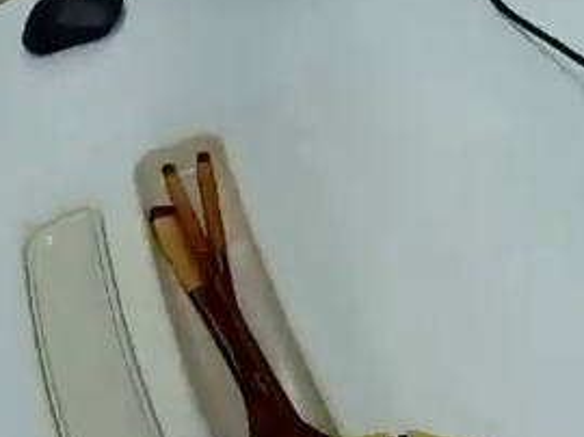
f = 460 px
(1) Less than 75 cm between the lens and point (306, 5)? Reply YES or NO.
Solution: YES
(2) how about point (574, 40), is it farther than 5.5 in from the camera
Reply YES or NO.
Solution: YES
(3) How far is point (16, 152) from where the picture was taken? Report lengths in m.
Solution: Close to 0.279 m.
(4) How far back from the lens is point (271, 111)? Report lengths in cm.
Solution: 27.5 cm.
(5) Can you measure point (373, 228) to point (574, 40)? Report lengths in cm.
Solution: Close to 25.6 cm.
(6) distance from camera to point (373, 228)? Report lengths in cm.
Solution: Somewhere near 23.1 cm.
